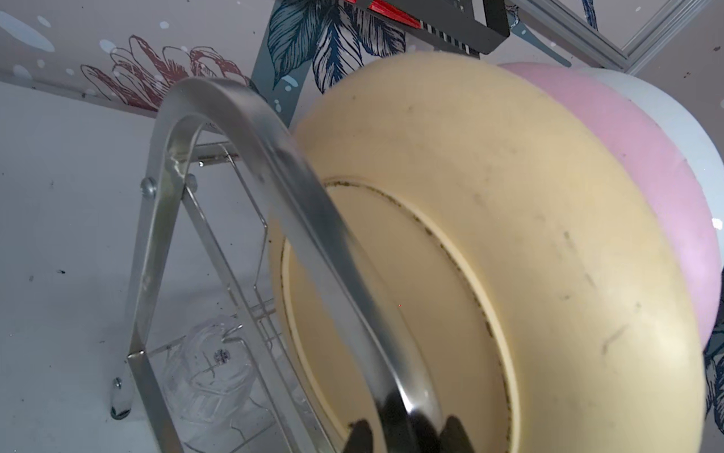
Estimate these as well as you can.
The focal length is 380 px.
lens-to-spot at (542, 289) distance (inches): 3.3
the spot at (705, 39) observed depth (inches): 24.0
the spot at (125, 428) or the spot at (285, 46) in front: spot at (125, 428)
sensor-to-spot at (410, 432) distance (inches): 3.3
